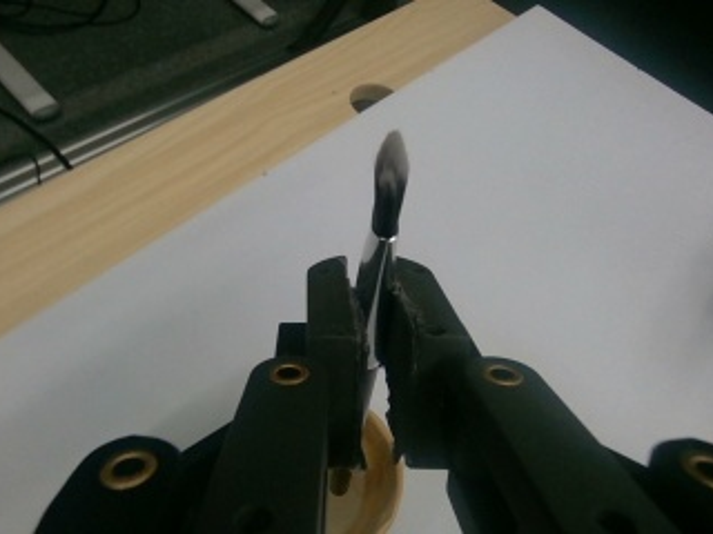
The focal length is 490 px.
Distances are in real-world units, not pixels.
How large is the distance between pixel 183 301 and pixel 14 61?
1266 millimetres

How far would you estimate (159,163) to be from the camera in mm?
346

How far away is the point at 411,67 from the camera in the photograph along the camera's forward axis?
466 mm

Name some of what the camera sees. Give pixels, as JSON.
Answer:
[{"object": "brush", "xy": [388, 185]}]

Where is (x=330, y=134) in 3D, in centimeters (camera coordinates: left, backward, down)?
(2.0, -36.9, -10.1)

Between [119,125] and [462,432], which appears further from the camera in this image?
[119,125]

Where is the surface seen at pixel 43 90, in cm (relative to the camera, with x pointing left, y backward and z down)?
(75.8, -111.3, -42.9)

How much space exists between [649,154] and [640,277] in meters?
0.139

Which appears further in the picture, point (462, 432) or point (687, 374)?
point (687, 374)

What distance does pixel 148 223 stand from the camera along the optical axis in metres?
0.319

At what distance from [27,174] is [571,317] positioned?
1.148m

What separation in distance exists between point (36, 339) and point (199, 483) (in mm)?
240

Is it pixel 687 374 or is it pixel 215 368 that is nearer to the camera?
pixel 215 368

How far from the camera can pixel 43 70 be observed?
1.183m

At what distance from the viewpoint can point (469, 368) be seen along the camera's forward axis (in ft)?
0.248

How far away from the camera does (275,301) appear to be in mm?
288

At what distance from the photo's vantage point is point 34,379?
0.774ft

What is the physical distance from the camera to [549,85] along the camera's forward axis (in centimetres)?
46.1
